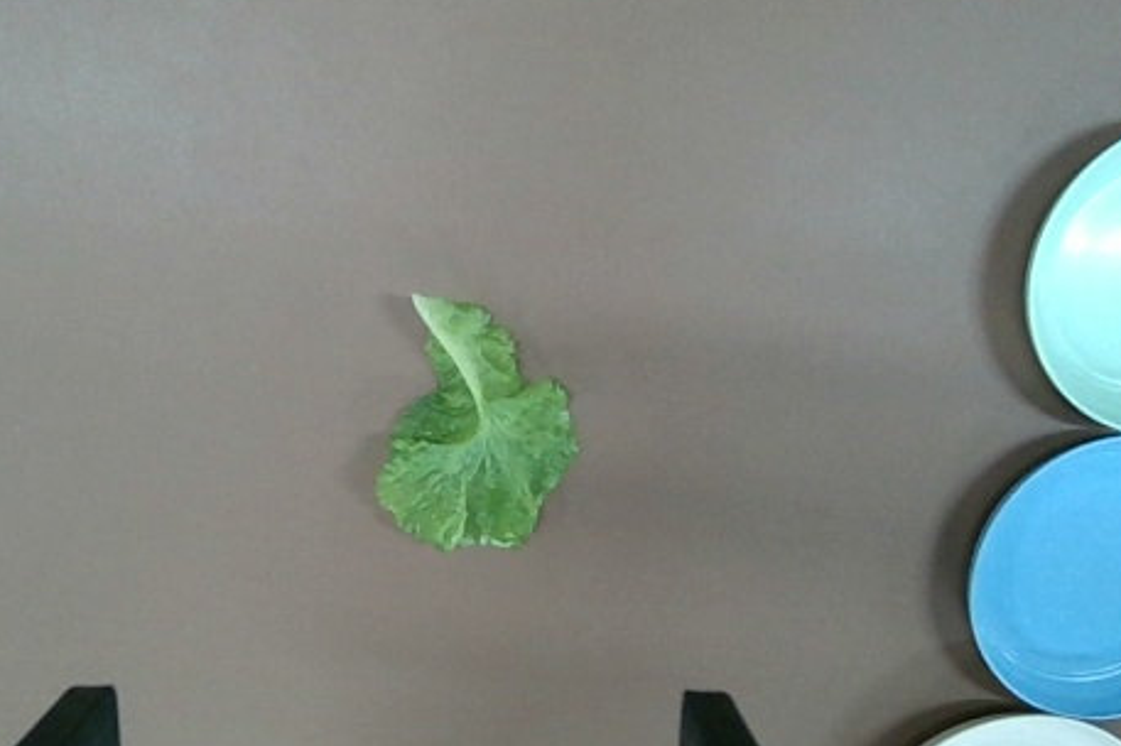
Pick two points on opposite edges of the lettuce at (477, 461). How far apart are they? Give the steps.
Actual span ≈ 13.8 cm
Edges: (462, 545), (503, 330)
Apparent span = √((503 - 462)² + (545 - 330)²) = 219 px
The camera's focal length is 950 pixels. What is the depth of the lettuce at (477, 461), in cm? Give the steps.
Distance = focal length × actual span / apparent span = 950 × 13.8 / 219 = 59.9 cm
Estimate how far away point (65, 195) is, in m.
0.57
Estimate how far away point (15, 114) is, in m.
0.56
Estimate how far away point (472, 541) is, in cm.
60.9
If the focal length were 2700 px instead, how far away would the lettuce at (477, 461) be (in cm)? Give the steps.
Distance = focal length × actual span / apparent span = 2700 × 13.8 / 219 = 170.1 cm
